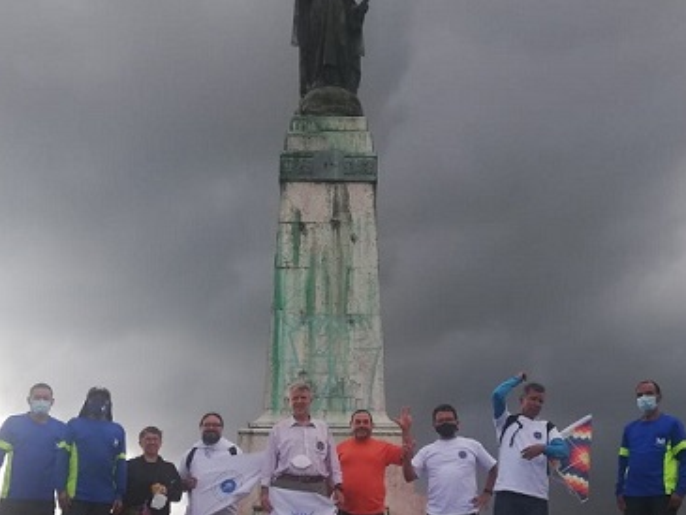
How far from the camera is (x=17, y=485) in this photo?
7.93 metres

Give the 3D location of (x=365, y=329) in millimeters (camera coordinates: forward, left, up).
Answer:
(12374, -257, -823)

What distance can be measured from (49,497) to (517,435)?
137 inches

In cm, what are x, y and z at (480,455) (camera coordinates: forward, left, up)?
(799, -101, -146)

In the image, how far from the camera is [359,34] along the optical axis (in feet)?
48.7

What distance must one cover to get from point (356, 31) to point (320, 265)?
3.82m

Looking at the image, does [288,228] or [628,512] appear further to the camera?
[288,228]

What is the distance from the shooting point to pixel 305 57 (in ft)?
48.0

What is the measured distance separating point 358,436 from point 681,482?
7.64 ft

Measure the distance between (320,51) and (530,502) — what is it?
824 cm

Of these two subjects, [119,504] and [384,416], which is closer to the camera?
[119,504]

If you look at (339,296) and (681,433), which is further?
(339,296)

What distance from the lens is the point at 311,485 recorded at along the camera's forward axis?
7.99 m

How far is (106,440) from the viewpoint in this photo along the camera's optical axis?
26.9ft

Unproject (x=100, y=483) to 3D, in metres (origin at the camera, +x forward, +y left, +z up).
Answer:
(8.08, 1.81, -1.69)

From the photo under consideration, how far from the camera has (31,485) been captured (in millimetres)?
7921

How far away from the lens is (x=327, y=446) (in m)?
8.05

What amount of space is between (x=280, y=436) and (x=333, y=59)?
746 cm

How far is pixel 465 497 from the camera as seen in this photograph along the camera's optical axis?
7751mm

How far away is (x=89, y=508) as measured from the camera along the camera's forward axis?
26.5 ft

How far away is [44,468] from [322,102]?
7.26m
